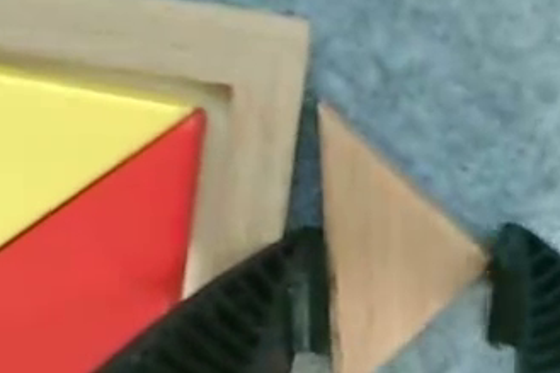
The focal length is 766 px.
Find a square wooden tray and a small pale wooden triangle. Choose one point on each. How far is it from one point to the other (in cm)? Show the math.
Square wooden tray: pixel (254, 64), depth ≈ 10.7 cm
Small pale wooden triangle: pixel (385, 208), depth ≈ 11.5 cm
Offset across the image ≈ 2.8 cm
Depth offset = 11.5 − 10.7 = 0.8 cm
Straight-line distance = √(offset across the image² + depth offset²) = √(2.8² + 0.8²) = 2.9 cm
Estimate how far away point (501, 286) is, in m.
0.110
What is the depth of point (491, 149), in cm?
11.9
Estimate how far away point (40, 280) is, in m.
0.114
